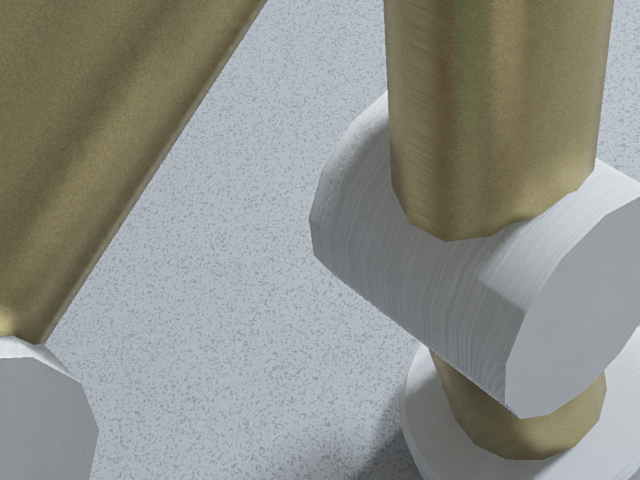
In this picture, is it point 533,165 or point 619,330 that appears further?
point 619,330

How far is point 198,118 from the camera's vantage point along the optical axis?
2.629 ft

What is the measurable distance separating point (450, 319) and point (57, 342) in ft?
1.187

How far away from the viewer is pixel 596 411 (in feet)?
1.803

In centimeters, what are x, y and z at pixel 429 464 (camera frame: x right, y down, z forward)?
(5.4, 11.1, 56.8)

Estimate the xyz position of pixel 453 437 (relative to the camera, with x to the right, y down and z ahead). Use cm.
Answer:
(6.7, 9.8, 57.3)

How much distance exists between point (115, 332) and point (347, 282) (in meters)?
0.268

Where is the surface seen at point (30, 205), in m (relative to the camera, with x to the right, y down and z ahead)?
(-0.073, -0.009, 0.291)

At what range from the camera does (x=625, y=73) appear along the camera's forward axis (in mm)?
723

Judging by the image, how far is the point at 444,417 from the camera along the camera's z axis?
581mm

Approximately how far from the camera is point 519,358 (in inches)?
16.52

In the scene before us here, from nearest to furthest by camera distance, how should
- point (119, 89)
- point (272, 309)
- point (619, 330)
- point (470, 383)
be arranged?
point (119, 89) < point (619, 330) < point (470, 383) < point (272, 309)

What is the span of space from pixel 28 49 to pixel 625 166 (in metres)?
0.479

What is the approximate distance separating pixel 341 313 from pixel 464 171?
0.937ft

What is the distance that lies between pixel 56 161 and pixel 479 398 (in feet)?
0.917

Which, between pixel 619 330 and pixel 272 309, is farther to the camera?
pixel 272 309

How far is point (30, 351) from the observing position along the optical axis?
31.1cm

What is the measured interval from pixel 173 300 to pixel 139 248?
52 mm

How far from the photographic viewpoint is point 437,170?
16.01 inches

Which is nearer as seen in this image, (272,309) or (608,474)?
(608,474)

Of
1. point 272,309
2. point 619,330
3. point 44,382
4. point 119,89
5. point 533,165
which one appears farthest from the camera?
point 272,309

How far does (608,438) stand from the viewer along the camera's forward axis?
0.552 metres

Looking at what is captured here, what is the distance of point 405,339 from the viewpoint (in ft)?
2.147
